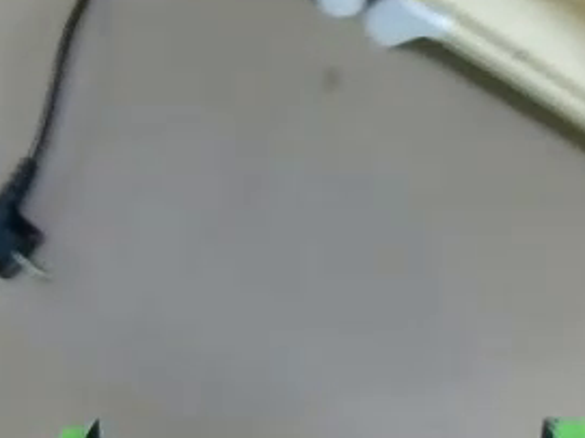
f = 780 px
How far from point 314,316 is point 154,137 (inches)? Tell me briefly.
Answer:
Point 154,137 and point 314,316 are 5.7 inches apart.
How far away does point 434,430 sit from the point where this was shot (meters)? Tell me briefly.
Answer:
From where the picture was taken, point 434,430 is about 0.454 meters away.
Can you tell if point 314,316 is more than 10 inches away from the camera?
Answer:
yes
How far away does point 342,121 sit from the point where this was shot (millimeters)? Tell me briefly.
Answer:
From the lens, point 342,121 is about 487 millimeters away.
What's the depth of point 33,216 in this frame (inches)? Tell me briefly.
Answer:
Relative to the camera, point 33,216 sits at a depth of 18.0 inches.
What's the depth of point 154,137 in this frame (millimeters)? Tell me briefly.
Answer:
In camera coordinates, point 154,137 has a depth of 474 millimeters.
